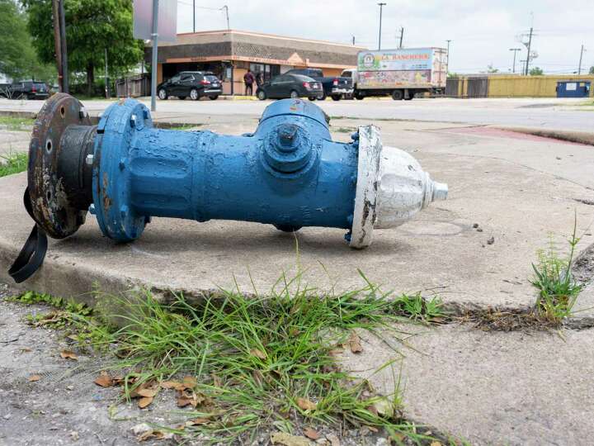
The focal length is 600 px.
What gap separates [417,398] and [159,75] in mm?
47134

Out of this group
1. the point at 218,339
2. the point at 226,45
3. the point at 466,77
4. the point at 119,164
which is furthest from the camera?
the point at 466,77

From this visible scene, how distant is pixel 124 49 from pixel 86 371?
39487mm

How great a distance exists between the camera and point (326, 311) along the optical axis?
1.77m

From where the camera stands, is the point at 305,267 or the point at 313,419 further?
the point at 305,267

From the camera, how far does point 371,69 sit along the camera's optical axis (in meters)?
33.7

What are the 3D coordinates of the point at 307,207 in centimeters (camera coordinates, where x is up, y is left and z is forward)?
(5, -4, 215)

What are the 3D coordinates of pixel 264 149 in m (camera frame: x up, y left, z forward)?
(0.26, 0.11, 2.09)

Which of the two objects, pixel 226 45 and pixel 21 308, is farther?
pixel 226 45

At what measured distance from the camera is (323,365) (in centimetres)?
158

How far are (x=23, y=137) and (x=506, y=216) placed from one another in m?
5.98

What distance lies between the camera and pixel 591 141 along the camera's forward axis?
6.43 meters

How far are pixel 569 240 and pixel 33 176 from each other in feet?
6.47

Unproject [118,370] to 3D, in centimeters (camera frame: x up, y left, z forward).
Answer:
(-41, 50, 173)

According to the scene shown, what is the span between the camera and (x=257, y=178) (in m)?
2.13

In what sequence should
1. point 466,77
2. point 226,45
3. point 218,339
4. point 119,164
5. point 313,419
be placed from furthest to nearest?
point 466,77 > point 226,45 > point 119,164 > point 218,339 > point 313,419

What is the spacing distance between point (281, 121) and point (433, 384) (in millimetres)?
1237

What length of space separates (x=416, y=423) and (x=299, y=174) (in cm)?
99

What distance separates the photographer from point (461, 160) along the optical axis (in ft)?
14.7

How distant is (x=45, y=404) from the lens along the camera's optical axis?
1.57 m

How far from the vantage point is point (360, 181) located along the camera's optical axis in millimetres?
2058

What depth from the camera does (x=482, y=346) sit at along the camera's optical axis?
5.35ft

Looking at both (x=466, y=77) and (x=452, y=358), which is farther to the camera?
(x=466, y=77)
